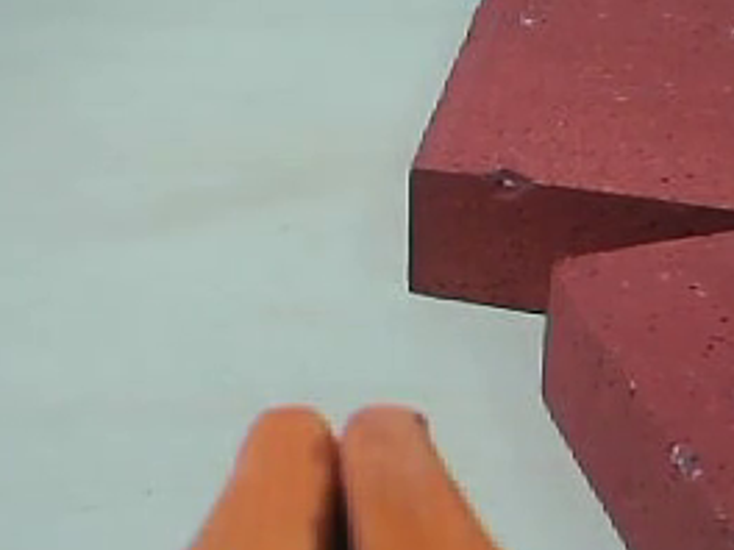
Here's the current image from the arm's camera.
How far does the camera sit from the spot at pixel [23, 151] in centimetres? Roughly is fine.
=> 54
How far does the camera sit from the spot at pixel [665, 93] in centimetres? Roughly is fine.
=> 48
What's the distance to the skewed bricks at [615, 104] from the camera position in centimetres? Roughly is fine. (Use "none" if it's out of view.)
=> 47
